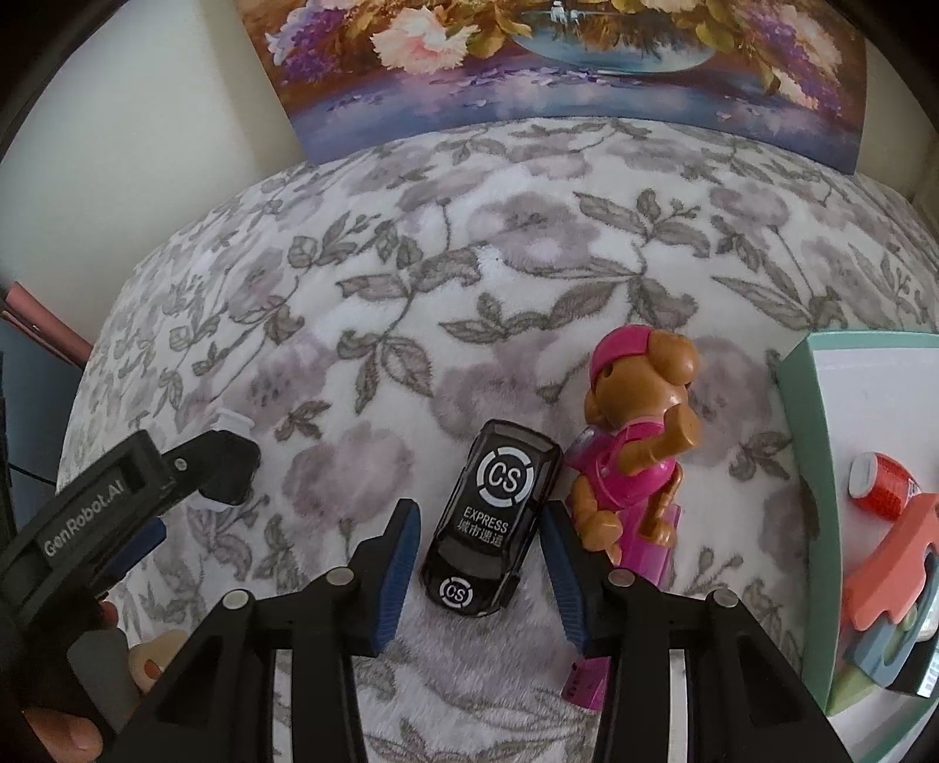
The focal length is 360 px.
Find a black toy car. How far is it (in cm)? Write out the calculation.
Pixel: (487, 526)
Opposite edges: (448, 504), (533, 535)
Size in the image = √((533 − 448)² + (535 − 504)²) = 90 px
True size ≈ 2.8 cm
Distance from the camera = focal length × true size ÷ size in the image = 360 × 2.8 ÷ 90 = 11.2 cm
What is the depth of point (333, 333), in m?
0.182
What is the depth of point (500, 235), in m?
0.180
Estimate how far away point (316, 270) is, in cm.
20.8
